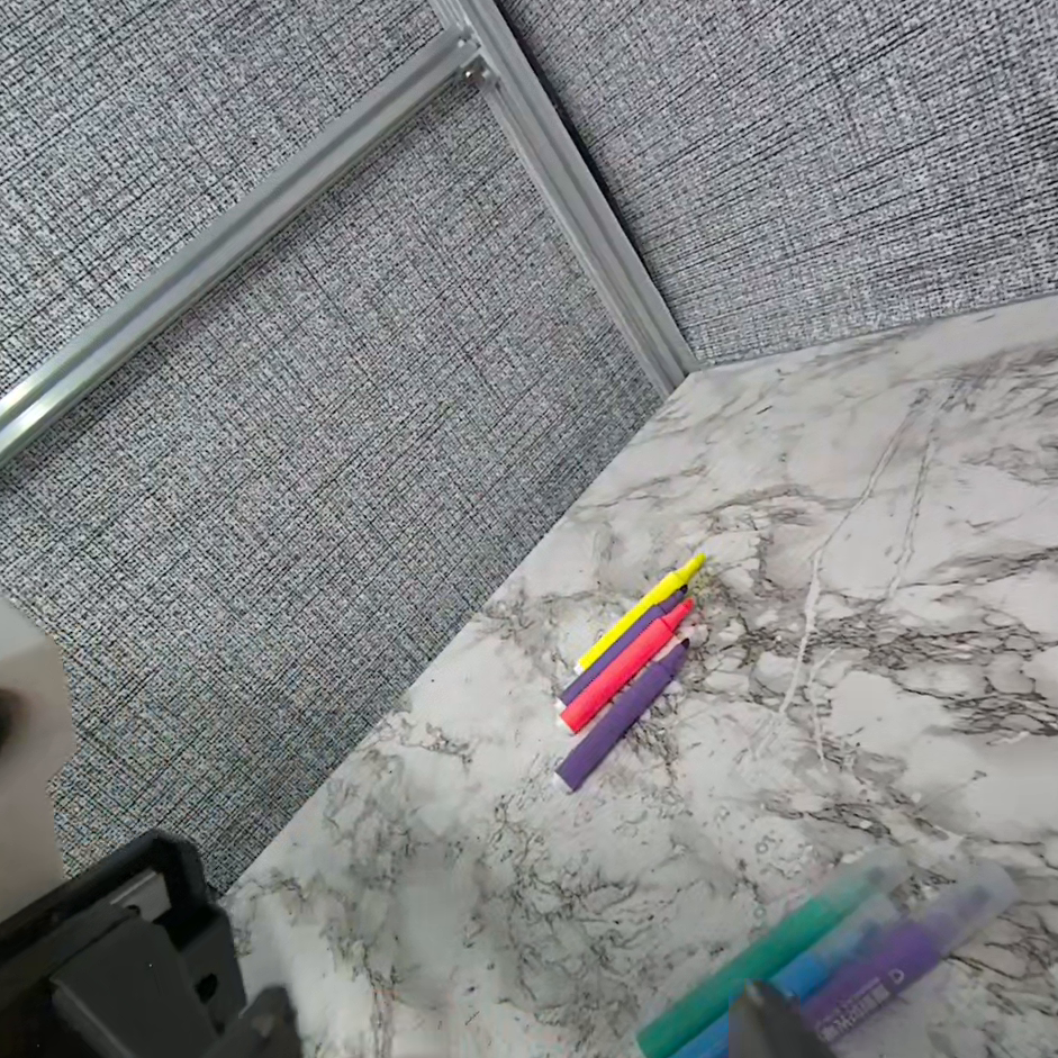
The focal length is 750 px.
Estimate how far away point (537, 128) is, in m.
0.780
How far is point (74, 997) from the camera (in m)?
0.138
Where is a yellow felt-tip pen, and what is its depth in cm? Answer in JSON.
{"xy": [672, 582], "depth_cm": 54.1}
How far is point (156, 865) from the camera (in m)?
0.180
